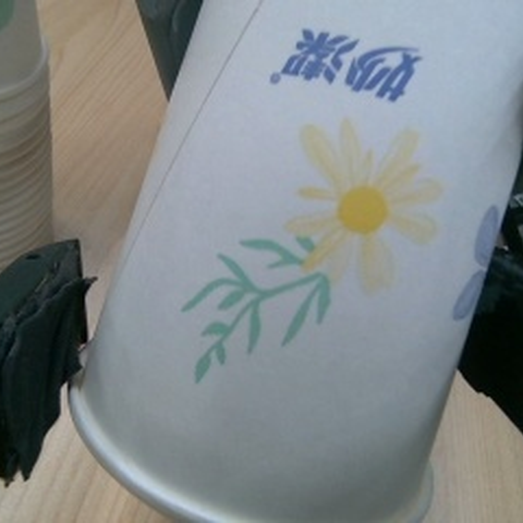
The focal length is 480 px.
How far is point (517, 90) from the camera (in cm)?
6.2
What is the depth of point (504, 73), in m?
0.061
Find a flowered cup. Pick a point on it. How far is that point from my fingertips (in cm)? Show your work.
Where the fingertips would meet: at (257, 292), depth ~ 11.4 cm
Flowered cup: at (260, 388), depth ~ 6.5 cm
Forward = object depth - fingertip depth = 6.5 - 11.4 = -4.9 cm
Right of the fingertips ~ -0.4 cm
Down from the fingertips ~ 1.0 cm
Straight-line distance = sqrt(forward**2 + right**2 + down**2) = sqrt((-4.9)**2 + (-0.4)**2 + 1.0**2) = 5.0 cm
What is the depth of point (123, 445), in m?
0.072
